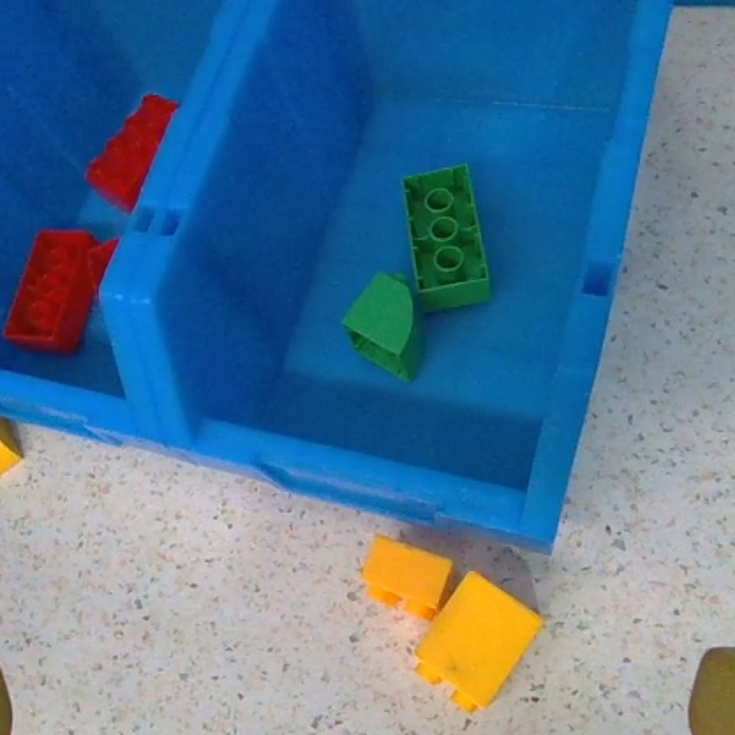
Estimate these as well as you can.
Which half of a mirrored copy of this photo contains the part of the smooth blue plastic tray seen at [215, 360], left or right? -> right
If the photo is rotated 90 degrees clockwise, which ends up farther right: the yellow lego seen at [482, 633] or the green lego seen at [450, 259]? -> the green lego
After mirroring the image top-to-bottom, is the yellow lego seen at [482, 633] on the right or left side? -> right
In OpenGL-style texture coordinates with v = 0 at the bottom of the image, which has the greater v, the green lego seen at [450, 259] or the yellow lego seen at [482, 633]? -> the green lego
